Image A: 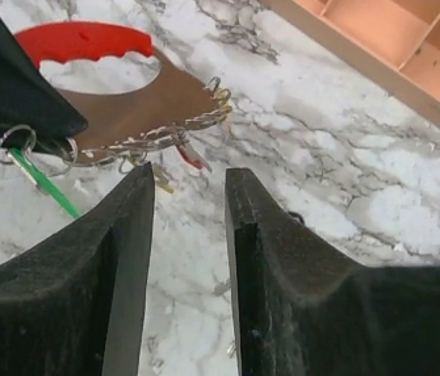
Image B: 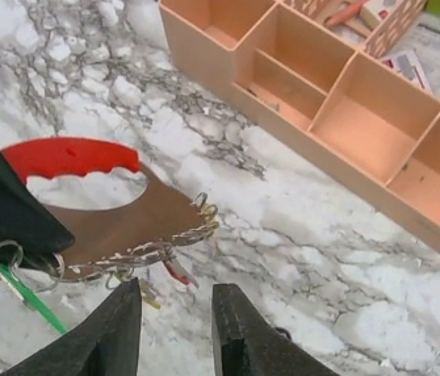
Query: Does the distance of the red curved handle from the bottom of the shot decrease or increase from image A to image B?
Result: Decrease.
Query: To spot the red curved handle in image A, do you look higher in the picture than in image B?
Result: Yes.
